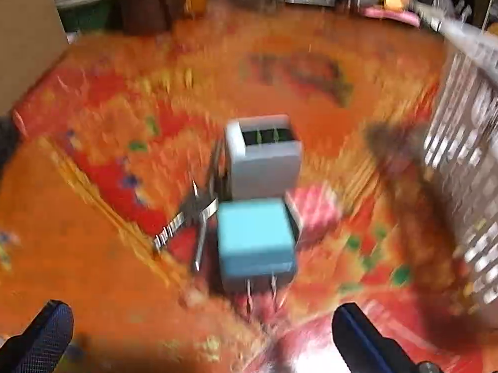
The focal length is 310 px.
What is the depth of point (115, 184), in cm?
24.3
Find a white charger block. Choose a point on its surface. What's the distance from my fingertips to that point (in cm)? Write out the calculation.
Where the fingertips would meet: at (203, 294), depth ≈ 13.1 cm
White charger block: at (261, 147), depth ≈ 18.2 cm
Forward = object depth - fingertip depth = 18.2 - 13.1 = 5.1 cm
Right of the fingertips ≈ 3.5 cm
Down from the fingertips ≈ -7.6 cm
Straight-line distance = sqrt(forward^2 + right^2 + down^2) = sqrt(5.1^2 + 3.5^2 + (-7.6)^2) = 9.8 cm
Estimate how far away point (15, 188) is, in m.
0.251
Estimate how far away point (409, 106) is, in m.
0.280
